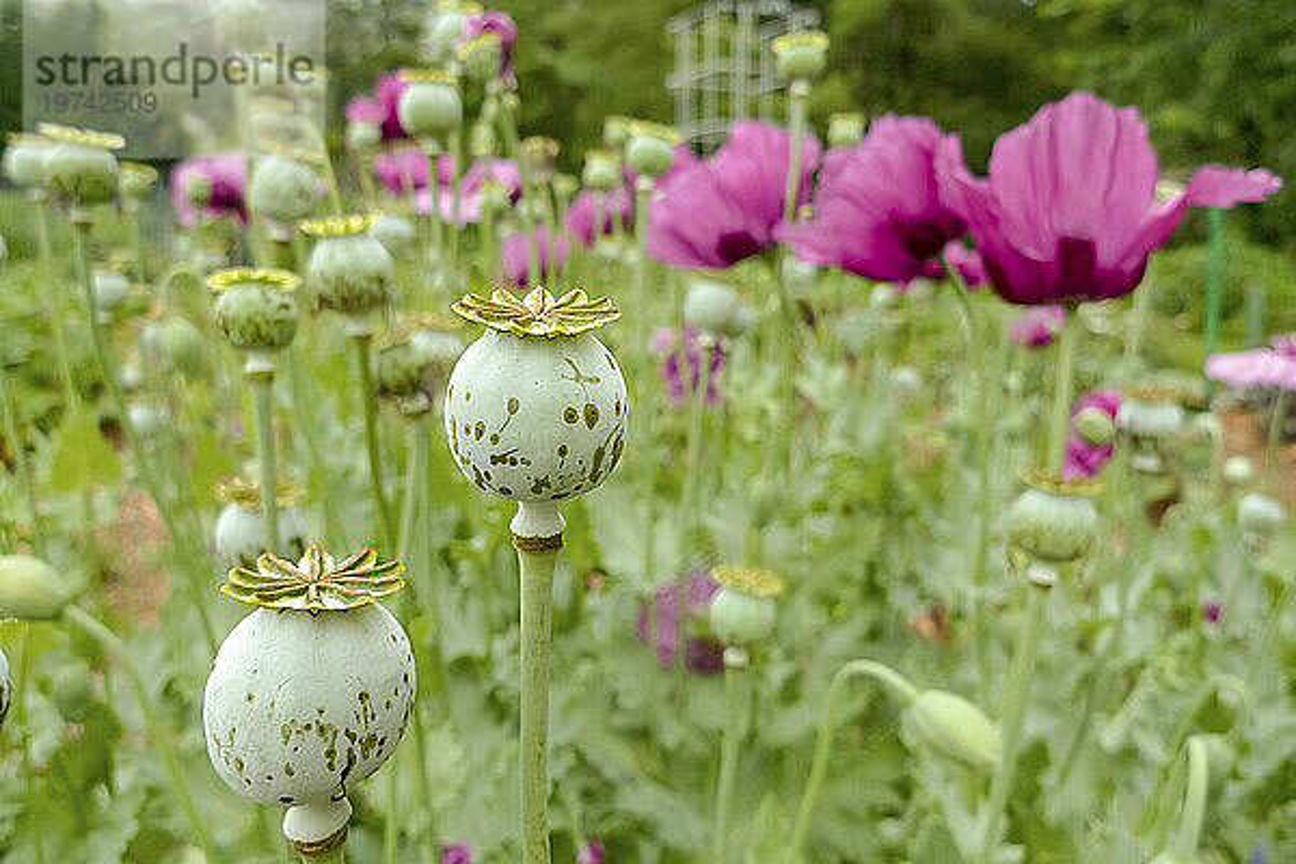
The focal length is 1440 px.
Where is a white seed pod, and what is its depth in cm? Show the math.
Position in the image: (536, 415)
Edges: (446, 413), (627, 417)
Size in the image = √((627 − 446)² + (417 − 413)²) = 181 px
True size ≈ 3.8 cm
Depth = focal length × true size / size in the image = 1440 × 3.8 / 181 = 30.2 cm
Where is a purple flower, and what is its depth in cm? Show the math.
Position in the image: (1078, 204)
Edges: (957, 212), (1281, 182)
Size in the image = √((1281 − 957)² + (212 − 182)²) = 325 px
True size ≈ 10.6 cm
Depth = focal length × true size / size in the image = 1440 × 10.6 / 325 = 47.0 cm
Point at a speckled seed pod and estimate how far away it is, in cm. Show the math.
Position in the image: (309, 679)
Edges: (273, 802), (346, 560)
Size in the image = √((346 − 273)² + (802 − 560)²) = 253 px
True size ≈ 5.2 cm
Depth = focal length × true size / size in the image = 1440 × 5.2 / 253 = 29.6 cm
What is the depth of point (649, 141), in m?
0.683
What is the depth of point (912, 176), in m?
0.516
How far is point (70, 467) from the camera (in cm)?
69.6
